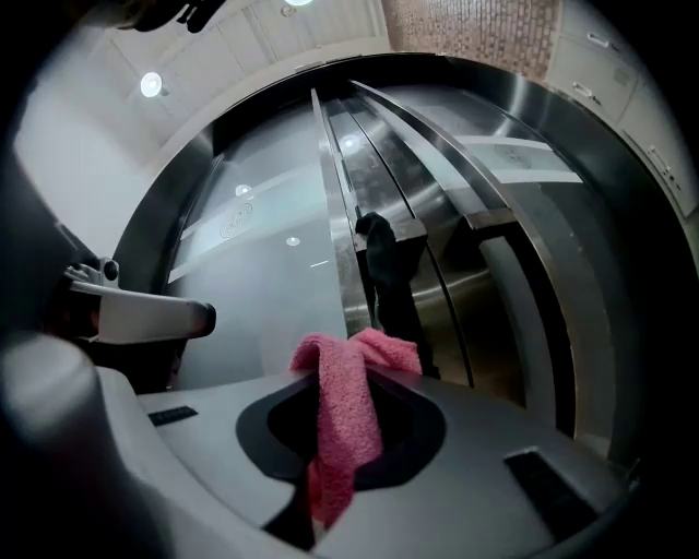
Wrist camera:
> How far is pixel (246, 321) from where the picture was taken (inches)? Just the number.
11.7
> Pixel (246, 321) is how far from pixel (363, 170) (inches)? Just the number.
16.6
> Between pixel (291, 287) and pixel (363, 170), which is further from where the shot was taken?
pixel (363, 170)
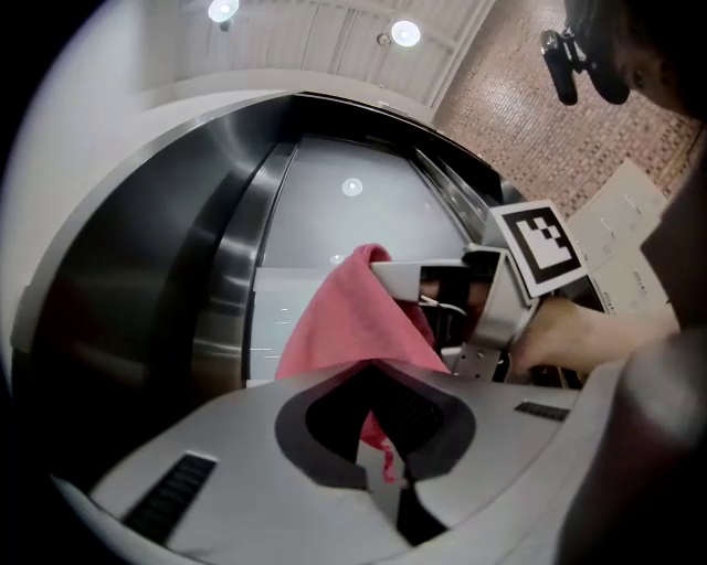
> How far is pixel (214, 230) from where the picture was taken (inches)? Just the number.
10.4
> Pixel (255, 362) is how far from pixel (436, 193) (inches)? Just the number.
36.6
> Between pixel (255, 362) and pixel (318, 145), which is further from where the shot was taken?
pixel (318, 145)
